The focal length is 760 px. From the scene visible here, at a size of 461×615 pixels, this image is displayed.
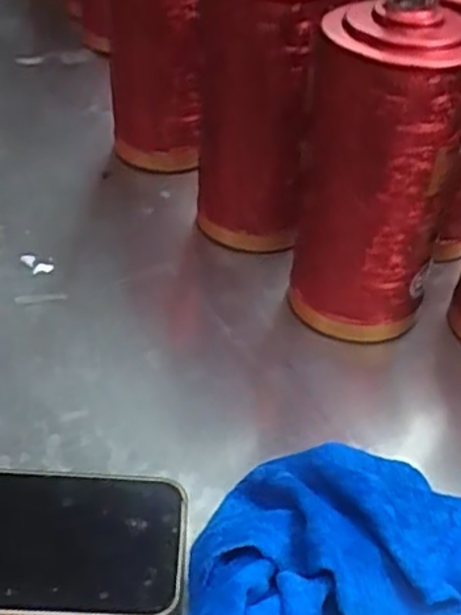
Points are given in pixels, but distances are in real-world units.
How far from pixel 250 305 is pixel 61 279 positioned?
0.13m

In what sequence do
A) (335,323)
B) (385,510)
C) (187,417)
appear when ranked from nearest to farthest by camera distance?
(385,510)
(187,417)
(335,323)

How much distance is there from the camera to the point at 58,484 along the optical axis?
36.0 cm

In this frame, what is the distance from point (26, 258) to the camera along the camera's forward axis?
525 mm

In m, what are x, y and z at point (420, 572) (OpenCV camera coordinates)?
(0.078, 0.109, 0.305)

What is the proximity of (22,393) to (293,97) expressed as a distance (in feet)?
0.83

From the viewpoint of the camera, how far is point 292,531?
321 mm

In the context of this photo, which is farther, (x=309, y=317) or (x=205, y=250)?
(x=205, y=250)

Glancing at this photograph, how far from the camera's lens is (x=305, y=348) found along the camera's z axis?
18.68 inches

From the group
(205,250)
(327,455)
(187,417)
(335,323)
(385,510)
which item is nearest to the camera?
(385,510)

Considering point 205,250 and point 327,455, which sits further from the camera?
point 205,250

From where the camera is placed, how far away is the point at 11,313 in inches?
18.89

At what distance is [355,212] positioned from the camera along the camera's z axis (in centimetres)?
43.4

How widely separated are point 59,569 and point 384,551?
5.50 inches

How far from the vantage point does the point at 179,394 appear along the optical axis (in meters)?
0.42

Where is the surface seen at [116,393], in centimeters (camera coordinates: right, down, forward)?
(-6.4, 4.9, 42.6)

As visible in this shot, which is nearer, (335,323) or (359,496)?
(359,496)

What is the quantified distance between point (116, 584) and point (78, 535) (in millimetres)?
31

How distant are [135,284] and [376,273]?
16.3cm

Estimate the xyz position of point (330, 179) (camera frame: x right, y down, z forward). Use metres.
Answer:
(0.059, -0.075, 0.452)

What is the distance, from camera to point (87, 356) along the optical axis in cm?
45.4

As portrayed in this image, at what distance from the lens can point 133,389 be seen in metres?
0.43

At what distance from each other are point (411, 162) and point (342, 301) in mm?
98
